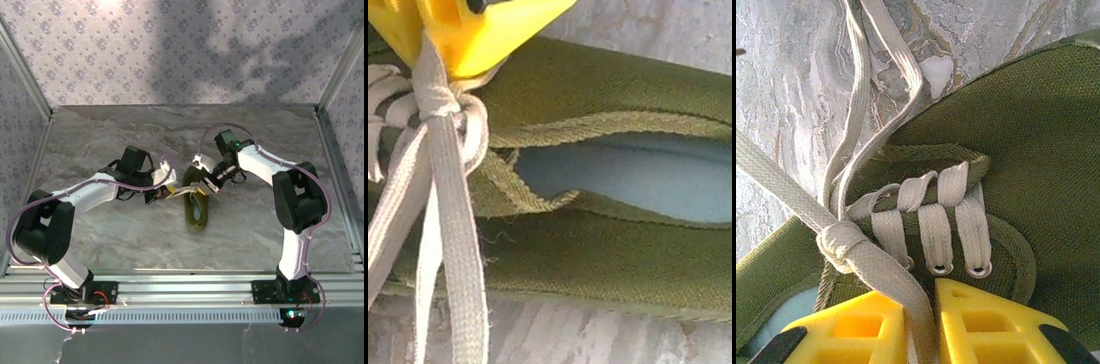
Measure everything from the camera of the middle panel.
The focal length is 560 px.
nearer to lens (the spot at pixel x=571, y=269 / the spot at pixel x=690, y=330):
the spot at pixel x=571, y=269
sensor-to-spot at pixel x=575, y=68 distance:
0.170 m
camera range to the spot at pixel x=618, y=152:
0.174 m
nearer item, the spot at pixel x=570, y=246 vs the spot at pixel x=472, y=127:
the spot at pixel x=472, y=127
